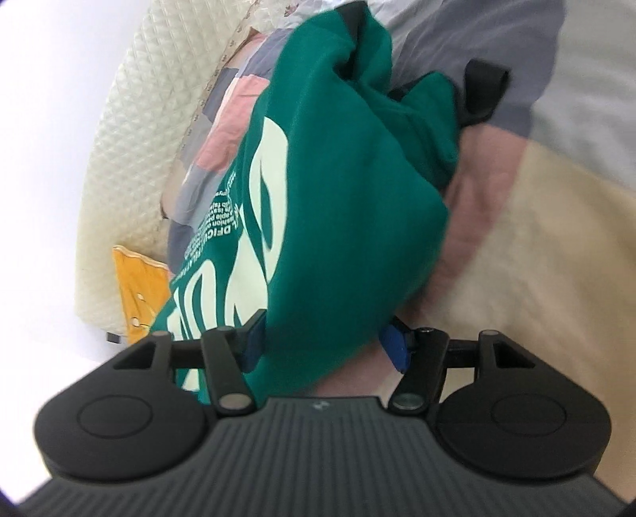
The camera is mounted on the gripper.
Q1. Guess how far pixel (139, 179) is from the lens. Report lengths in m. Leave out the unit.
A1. 0.904

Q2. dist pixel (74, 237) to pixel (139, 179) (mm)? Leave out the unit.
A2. 477

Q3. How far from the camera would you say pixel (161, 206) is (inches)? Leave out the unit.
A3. 38.0

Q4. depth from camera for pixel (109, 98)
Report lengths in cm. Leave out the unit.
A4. 72.7

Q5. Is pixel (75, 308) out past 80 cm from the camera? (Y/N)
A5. Y

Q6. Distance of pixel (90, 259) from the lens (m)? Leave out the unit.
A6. 0.985

